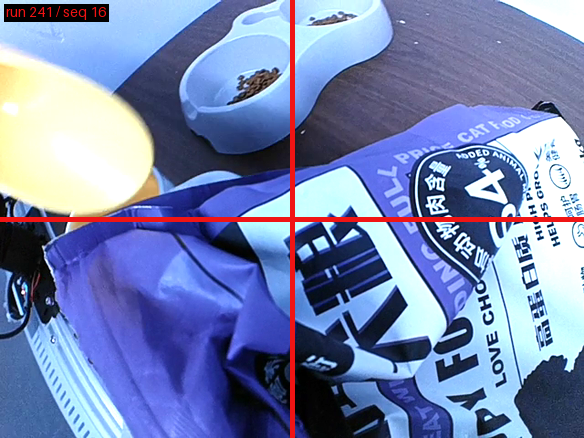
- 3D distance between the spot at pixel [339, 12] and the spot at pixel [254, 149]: 10.0 in
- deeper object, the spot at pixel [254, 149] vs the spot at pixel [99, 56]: the spot at pixel [99, 56]
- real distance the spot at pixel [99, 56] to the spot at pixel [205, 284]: 21.9 in
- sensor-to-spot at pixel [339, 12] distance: 14.6 in
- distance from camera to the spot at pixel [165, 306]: 2.6 in
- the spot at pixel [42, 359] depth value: 10.4 in
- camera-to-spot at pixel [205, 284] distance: 2.8 in
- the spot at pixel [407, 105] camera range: 11.6 in
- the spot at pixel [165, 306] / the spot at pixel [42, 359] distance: 14.8 in
